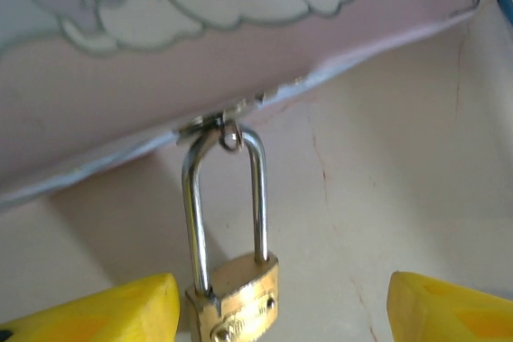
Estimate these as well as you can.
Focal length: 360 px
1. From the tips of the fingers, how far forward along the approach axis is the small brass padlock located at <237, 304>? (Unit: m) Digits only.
0.005
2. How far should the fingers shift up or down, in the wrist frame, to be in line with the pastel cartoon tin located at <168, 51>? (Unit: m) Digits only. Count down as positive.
-0.064
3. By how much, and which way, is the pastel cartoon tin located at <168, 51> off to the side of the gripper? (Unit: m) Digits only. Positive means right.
-0.016
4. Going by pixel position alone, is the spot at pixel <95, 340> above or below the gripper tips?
below
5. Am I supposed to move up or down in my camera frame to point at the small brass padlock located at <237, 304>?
down
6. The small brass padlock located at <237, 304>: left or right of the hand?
left
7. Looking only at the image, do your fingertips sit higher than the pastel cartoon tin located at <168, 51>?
no
